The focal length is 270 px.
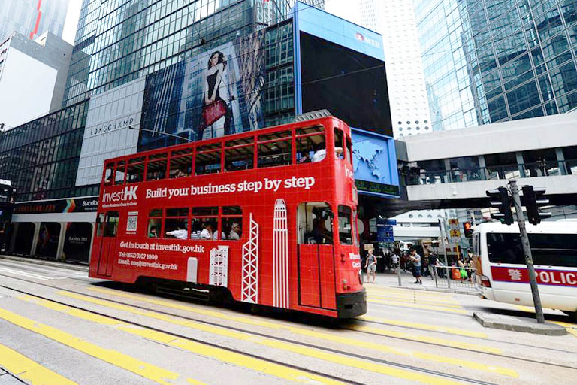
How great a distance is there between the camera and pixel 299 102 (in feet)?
70.1

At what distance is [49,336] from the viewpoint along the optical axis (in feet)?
15.4

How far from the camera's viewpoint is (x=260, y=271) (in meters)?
6.38

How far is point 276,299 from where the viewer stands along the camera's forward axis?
6.14m

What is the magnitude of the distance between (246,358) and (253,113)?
74.2ft

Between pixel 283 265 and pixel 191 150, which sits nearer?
pixel 283 265

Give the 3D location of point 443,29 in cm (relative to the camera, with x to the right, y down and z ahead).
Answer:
(3415, -3581, 5906)

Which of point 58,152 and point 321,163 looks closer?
point 321,163

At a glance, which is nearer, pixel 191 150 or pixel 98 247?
pixel 191 150

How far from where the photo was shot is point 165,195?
8.17m

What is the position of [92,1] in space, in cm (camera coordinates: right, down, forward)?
(-4024, -3931, 5516)

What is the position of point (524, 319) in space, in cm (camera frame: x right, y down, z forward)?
(589, 319, 671)

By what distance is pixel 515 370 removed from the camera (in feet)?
12.8

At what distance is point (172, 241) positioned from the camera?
25.6 ft

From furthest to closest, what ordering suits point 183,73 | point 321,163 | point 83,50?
point 83,50, point 183,73, point 321,163

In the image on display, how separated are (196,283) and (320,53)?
70.4ft

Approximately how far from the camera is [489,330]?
238 inches

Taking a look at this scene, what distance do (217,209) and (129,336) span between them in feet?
11.0

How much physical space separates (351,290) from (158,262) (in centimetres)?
572

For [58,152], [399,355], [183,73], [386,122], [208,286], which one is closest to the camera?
[399,355]

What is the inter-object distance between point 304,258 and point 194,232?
337cm

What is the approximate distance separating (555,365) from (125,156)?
11922 mm

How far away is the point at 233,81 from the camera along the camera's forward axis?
25.7 metres
